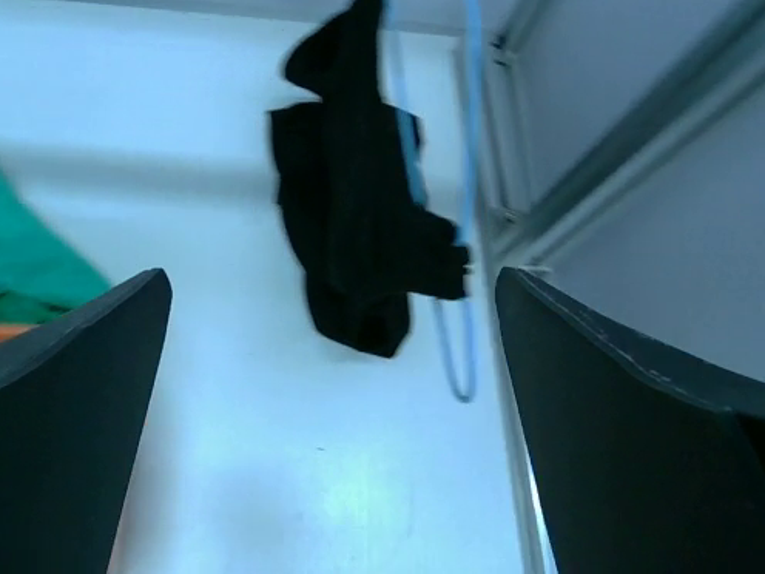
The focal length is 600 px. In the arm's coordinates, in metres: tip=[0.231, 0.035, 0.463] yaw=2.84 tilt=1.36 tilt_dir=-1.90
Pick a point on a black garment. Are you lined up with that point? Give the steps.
Black garment: pixel (355, 153)
Going straight down, the gripper lands at: (267, 458)
Gap right in the picture ≈ 0.045 m
Gap up in the picture ≈ 0.179 m
Picture right, in the arm's axes = (cos(yaw), sin(yaw)) = (cos(2.84), sin(2.84)) = (-0.955, 0.297)
Picture up, in the arm's axes = (-sin(yaw), cos(yaw)) = (-0.297, -0.955)
Move = gap right × picture right + gap up × picture up = 0.045 × (-0.955, 0.297) + 0.179 × (-0.297, -0.955) = (-0.096, -0.158) m
Target = tip + move = (0.231, 0.035) + (-0.096, -0.158) = (0.135, -0.123) m
Length of the move = √((-0.096)² + (-0.158)²) = 0.185 m
Lined up (within 0.02 m)? 0.185 ≥ 0.02, so no
